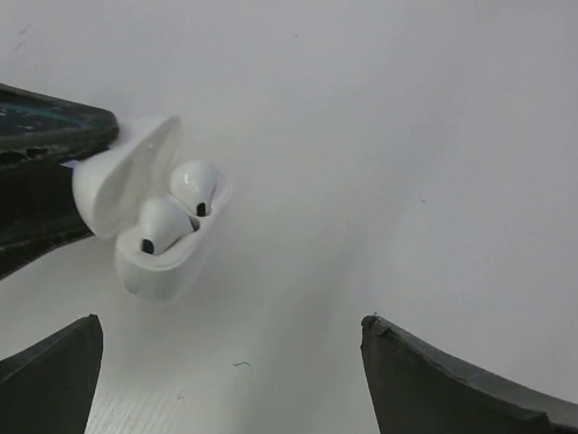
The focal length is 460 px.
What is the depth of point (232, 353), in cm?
26.6
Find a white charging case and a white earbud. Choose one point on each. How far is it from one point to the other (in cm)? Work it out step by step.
White charging case: pixel (113, 183), depth ≈ 11.6 cm
White earbud: pixel (194, 181), depth ≈ 13.1 cm
Difference in the image plane ≈ 1.9 cm
Depth difference = 13.1 - 11.6 = 1.5 cm
Distance = √(difference in the image plane² + depth difference²) = √(1.9² + 1.5²) = 2.4 cm
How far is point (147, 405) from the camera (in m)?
0.258
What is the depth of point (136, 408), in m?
0.257
